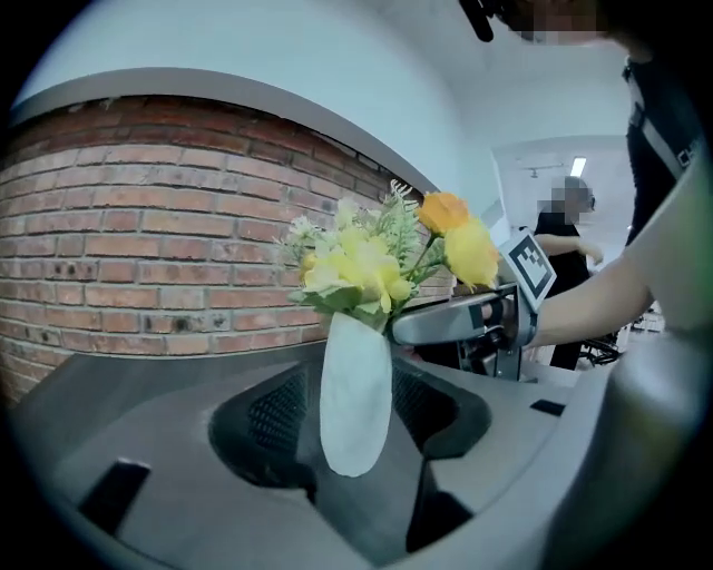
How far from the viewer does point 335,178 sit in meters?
0.52

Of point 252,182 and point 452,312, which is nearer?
point 452,312

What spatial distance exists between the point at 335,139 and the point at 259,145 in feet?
0.80

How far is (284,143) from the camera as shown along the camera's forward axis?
1.291ft

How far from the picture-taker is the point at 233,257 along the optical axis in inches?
14.18

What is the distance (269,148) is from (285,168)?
3.08 inches

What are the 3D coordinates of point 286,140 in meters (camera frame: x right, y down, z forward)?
(-0.209, -0.426, 0.395)

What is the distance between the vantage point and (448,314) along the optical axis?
12.0cm

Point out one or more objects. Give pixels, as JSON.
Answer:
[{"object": "small white vase", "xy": [358, 395]}]

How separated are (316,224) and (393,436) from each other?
1.778 feet

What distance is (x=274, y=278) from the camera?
43.1cm

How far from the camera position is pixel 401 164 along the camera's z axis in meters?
0.56

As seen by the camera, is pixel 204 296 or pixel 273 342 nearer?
pixel 204 296

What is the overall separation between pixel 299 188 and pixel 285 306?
35.0 centimetres

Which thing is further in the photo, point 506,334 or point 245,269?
point 245,269

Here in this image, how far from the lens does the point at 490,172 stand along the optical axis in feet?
3.11

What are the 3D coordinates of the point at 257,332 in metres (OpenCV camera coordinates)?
(-0.269, 0.137, 0.410)

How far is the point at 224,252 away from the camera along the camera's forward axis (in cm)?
34.5
